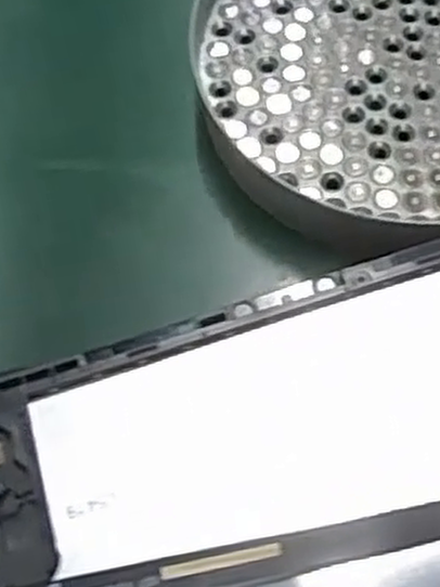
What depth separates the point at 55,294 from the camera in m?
0.21

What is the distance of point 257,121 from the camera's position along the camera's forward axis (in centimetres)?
21.3

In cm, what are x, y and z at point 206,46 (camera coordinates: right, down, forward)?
(-0.4, -6.5, 22.5)

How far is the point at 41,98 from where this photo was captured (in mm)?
236

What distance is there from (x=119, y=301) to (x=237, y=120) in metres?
0.05

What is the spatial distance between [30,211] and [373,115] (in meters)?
0.09

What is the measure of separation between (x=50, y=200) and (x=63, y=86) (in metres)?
0.04

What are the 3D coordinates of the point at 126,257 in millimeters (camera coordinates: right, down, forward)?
(-23, -9, 215)

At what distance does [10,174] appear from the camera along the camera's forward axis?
224 mm

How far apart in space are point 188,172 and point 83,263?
1.41 inches

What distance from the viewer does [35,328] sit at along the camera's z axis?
0.680ft

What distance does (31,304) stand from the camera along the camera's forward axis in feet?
0.69

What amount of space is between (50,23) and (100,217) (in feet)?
0.22

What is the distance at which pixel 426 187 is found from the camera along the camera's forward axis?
19.9 cm

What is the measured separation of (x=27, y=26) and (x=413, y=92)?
0.11 m

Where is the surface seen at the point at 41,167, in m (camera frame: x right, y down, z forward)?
(-0.046, -0.033, 0.225)

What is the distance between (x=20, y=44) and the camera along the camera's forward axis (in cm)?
24.4

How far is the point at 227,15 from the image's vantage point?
0.748 ft
